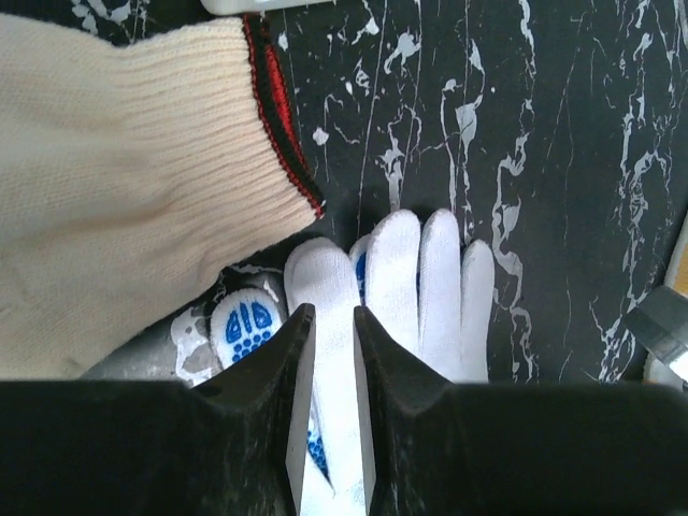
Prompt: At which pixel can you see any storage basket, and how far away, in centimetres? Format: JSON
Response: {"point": null, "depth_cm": null}

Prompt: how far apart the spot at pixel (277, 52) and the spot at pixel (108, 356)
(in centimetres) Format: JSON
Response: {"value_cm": 12.4}

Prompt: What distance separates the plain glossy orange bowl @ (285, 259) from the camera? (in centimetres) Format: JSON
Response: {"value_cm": null}

